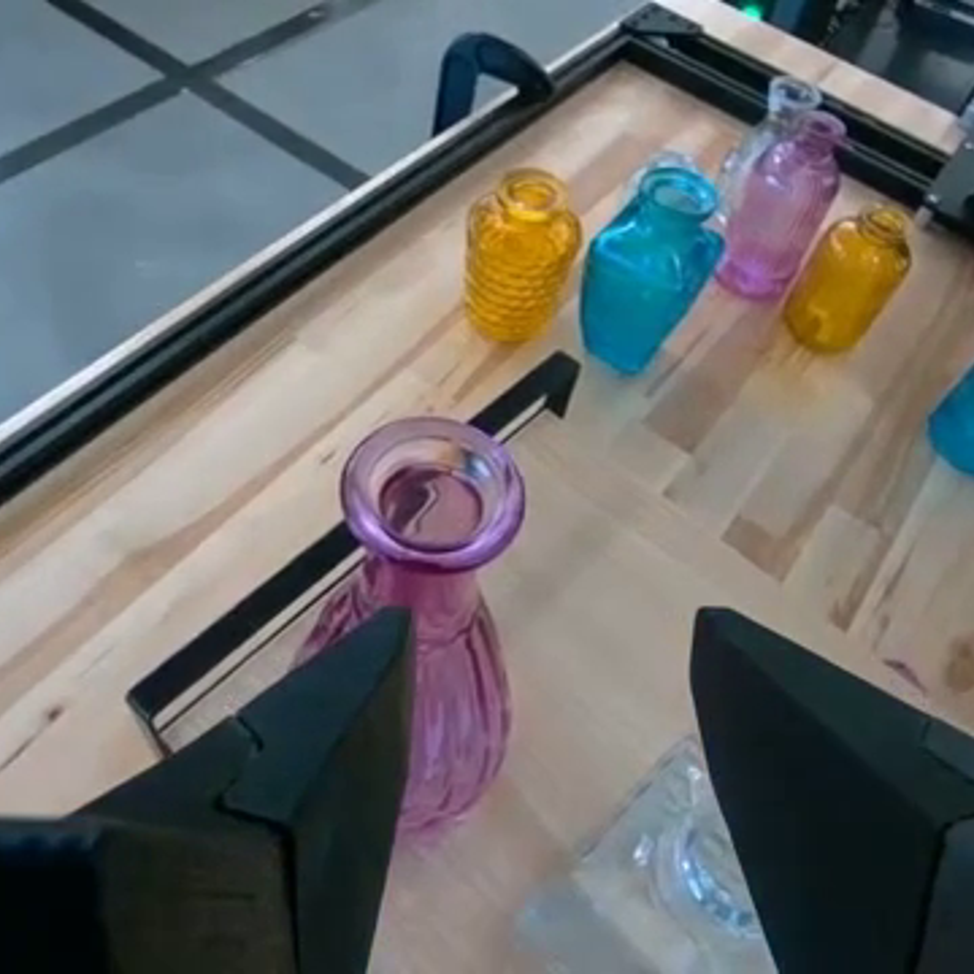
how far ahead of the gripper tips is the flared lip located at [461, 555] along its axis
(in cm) It's 5.2 cm.
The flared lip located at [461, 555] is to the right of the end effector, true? No.
